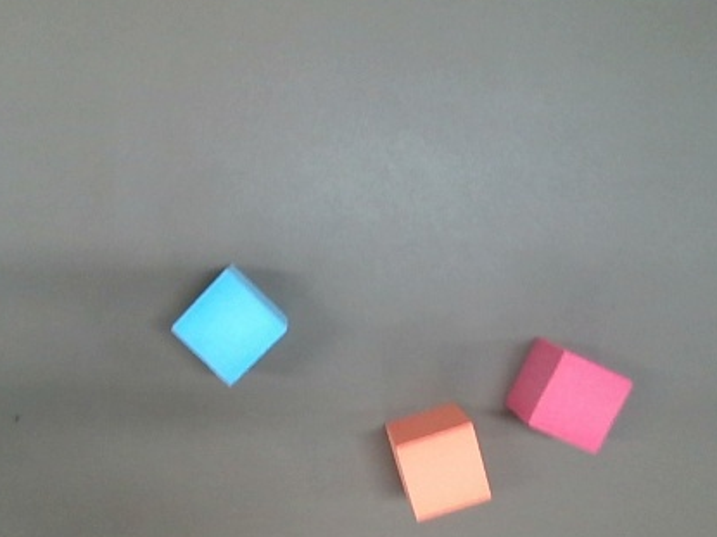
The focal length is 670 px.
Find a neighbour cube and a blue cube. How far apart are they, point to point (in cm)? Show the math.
Neighbour cube: at (434, 442), depth ≈ 49.7 cm
Blue cube: at (230, 327), depth ≈ 47.6 cm
Offset in the image plane ≈ 17.1 cm
Depth offset = 49.7 - 47.6 = 2.1 cm
Total distance = √(offset in the image plane² + depth offset²) = √(17.1² + 2.1²) = 17.2 cm
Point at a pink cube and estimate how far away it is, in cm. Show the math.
Pixel: (572, 399)
Opposite edges: (519, 374), (614, 419)
Size in pixels = √((614 - 519)² + (419 - 374)²) = 105 px
Actual size ≈ 7.8 cm
Depth = focal length · actual size / size in pixels = 670 · 7.8 / 105 = 49.8 cm
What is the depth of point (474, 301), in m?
0.537
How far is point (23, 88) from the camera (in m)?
0.490
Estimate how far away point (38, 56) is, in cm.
48.6
